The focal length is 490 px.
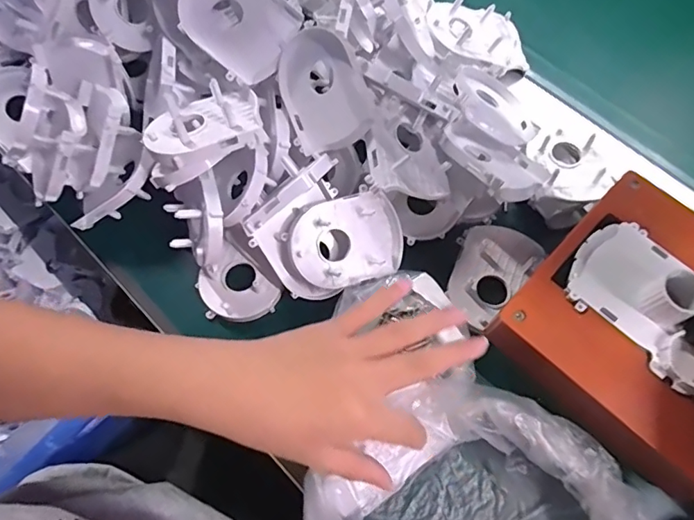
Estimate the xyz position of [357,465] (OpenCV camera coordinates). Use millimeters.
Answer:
(6, 118, 282)

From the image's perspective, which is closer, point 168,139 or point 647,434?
point 647,434

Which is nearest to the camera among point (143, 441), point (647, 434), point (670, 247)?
point (647, 434)

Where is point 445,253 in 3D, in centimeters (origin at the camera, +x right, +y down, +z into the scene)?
(7.8, -0.5, 39.1)

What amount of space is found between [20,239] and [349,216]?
0.473 metres

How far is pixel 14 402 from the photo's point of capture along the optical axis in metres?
0.281

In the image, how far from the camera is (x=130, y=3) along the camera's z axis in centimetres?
39.7

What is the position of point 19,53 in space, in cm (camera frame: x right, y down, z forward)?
(-27.1, -17.1, 40.8)

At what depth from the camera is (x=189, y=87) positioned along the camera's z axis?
37.5 cm

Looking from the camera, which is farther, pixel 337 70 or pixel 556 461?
pixel 337 70

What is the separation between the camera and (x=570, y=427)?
301 mm

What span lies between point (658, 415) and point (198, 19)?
0.401 metres

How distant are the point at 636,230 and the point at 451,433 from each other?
0.179 m

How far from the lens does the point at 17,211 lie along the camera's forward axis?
601 millimetres

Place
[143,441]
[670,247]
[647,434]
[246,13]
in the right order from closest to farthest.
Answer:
[647,434] → [670,247] → [246,13] → [143,441]

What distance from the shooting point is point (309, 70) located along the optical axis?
0.363 meters

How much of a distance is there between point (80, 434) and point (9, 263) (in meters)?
0.270

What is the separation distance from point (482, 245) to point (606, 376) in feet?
0.421

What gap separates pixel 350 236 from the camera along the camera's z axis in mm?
364

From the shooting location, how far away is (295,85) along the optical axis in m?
0.369

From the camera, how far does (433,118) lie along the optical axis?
0.371m

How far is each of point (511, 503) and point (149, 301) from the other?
0.303m

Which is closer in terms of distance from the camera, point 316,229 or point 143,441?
point 316,229
